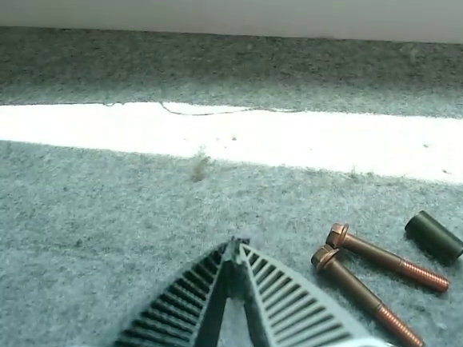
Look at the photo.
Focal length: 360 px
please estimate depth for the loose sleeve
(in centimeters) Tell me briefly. About 22.5 centimetres from the camera.
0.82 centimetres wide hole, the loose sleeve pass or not No.
